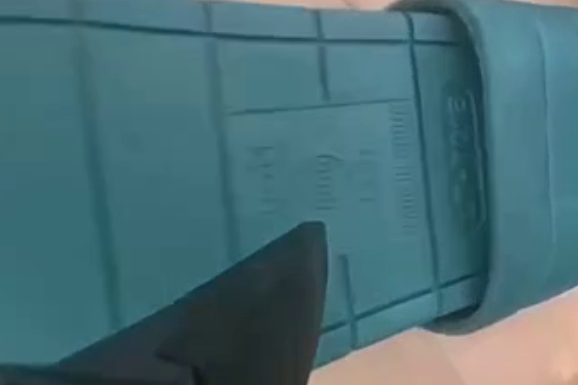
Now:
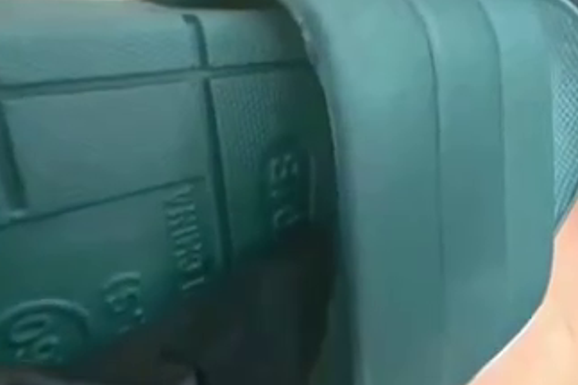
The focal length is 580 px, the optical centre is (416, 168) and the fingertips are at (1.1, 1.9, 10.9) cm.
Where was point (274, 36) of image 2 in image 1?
[449, 28]
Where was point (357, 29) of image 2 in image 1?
[499, 30]
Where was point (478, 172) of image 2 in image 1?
[573, 128]
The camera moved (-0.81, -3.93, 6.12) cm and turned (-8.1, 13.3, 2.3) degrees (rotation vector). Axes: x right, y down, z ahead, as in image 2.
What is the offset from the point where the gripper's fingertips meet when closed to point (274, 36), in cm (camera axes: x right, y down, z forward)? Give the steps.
Match in image 1: (449, 28)
Lens distortion: small
With the camera's turn undone = (449, 28) rotated by (8.1, -13.3, -2.3) degrees = (304, -64)
Disparity in y = -64 - 36 = -100 px
Pixels from centre = -64 - 168 = -232 px
Depth = (focal length * move down - pixels from centre * move ahead) / disparity = (580 * (-3.93) - (-232) * 6.12) / (-100) = (-2279.4 - (-1419.84)) / (-100) = -859.56 / (-100) = 8.6 cm
Right of the camera = (x - centre x) * depth / focal length = (274 - 416) * 8.6 / 580 = -2.1 cm
Down from the camera = (y - centre y) * depth / focal length = (36 - 168) * 8.6 / 580 = -2.0 cm
Offset = (right, down, depth) - fingertips = (-2.1, -2.0, 8.6) - (1.1, 1.9, 10.9) = (-3.2, -3.9, -2.3) cm
Would closing now pinch that exact spot? no
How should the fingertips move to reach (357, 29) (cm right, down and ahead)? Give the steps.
Match in image 1: (499, 30)
Lens distortion: small
With the camera's turn undone = (499, 30) rotated by (8.1, -13.3, -2.3) degrees = (357, -60)
Disparity in y = -60 - 29 = -89 px
Pixels from centre = -60 - 168 = -228 px
Depth = (focal length * move down - pixels from centre * move ahead) / disparity = (580 * (-3.93) - (-228) * 6.12) / (-89) = (-2279.4 - (-1395.36)) / (-89) = -884.04 / (-89) = 9.9 cm
Right of the camera = (x - centre x) * depth / focal length = (357 - 416) * 9.9 / 580 = -1.0 cm
Down from the camera = (y - centre y) * depth / focal length = (29 - 168) * 9.9 / 580 = -2.4 cm
Offset = (right, down, depth) - fingertips = (-1.0, -2.4, 9.9) - (1.1, 1.9, 10.9) = (-2.1, -4.3, -1.0) cm
Would closing now pinch that exact spot? no
